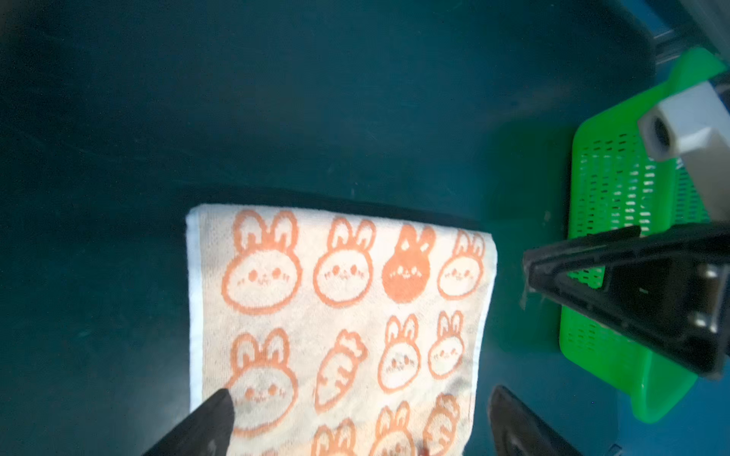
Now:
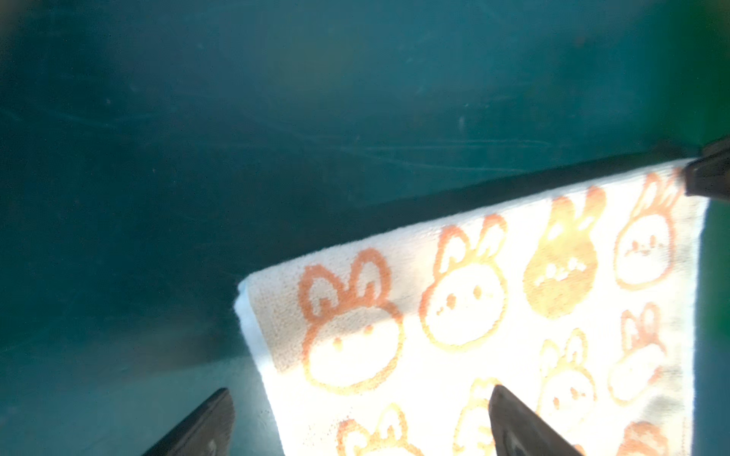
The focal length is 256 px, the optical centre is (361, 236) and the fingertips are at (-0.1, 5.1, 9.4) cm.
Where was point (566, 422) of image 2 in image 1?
[398, 380]
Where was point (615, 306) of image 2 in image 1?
[436, 306]
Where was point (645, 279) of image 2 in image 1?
[456, 294]
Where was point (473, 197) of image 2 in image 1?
[354, 207]
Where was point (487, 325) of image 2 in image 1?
[356, 293]
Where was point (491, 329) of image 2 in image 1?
[358, 297]
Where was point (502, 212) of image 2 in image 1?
[373, 220]
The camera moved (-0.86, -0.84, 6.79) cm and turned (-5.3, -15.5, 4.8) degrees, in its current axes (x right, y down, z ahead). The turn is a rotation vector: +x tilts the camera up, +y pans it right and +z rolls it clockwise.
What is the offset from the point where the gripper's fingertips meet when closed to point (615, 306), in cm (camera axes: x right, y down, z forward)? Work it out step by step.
In image 1: (436, 306)
Lens distortion: small
Without the rotation = (436, 306) rotated by (5.3, 15.5, -4.8) degrees = (523, 278)
Shift in x = 523 - 615 = -92 px
Pixels from centre = 523 - 361 = 162 px
Depth = (focal length · move right - pixels from centre · move ahead) / shift = (256 · (-0.86) - 162 · 6.79) / (-92) = (-220.16 - 1099.98) / (-92) = -1320.14 / (-92) = 14.3 cm
Right of the camera ≈ 14.3 cm
Down from the camera ≈ 3.6 cm
Offset = (right, down, depth) - fingertips = (14.3, 3.6, 14.3) - (-0.1, 5.1, 9.4) = (14.4, -1.5, 4.9) cm
Between the fingers? no
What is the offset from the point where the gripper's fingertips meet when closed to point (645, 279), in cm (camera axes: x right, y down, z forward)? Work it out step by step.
In image 1: (456, 294)
Lens distortion: small
Without the rotation = (456, 294) rotated by (5.3, 15.5, -4.8) degrees = (548, 264)
Shift in x = 548 - 645 = -97 px
Pixels from centre = 548 - 361 = 187 px
Depth = (focal length · move right - pixels from centre · move ahead) / shift = (256 · (-0.86) - 187 · 6.79) / (-97) = (-220.16 - 1269.73) / (-97) = -1489.89 / (-97) = 15.4 cm
Right of the camera ≈ 17.2 cm
Down from the camera ≈ 2.4 cm
Offset = (right, down, depth) - fingertips = (17.2, 2.4, 15.4) - (-0.1, 5.1, 9.4) = (17.3, -2.7, 6.0) cm
Between the fingers? no
